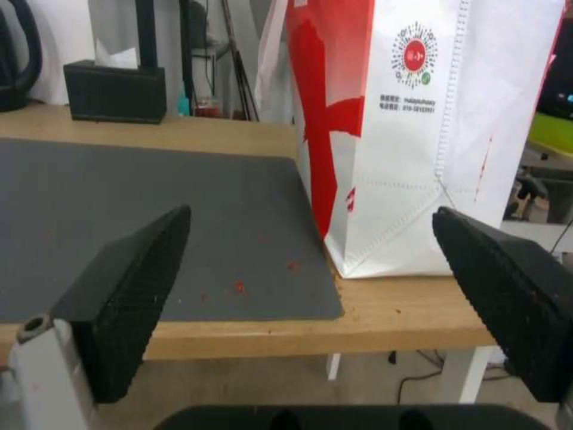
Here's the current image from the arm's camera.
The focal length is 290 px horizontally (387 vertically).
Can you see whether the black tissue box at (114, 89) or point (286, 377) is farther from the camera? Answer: Point (286, 377)
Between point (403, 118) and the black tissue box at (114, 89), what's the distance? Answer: Approximately 67.4 cm
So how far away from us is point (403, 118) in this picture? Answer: Approximately 28.5 cm
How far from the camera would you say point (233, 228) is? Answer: Approximately 40.2 cm
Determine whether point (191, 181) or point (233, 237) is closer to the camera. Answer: Point (233, 237)
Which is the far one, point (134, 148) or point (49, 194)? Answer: Point (134, 148)
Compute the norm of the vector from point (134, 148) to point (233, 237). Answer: Approximately 33.6 cm
